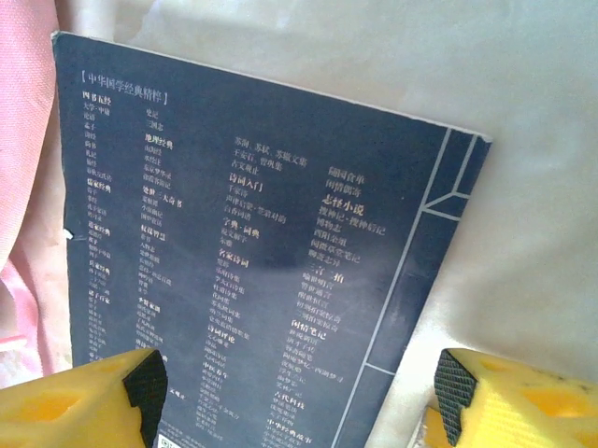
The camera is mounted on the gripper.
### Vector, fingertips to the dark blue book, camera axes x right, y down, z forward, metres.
(-0.011, -0.036, 0.013)

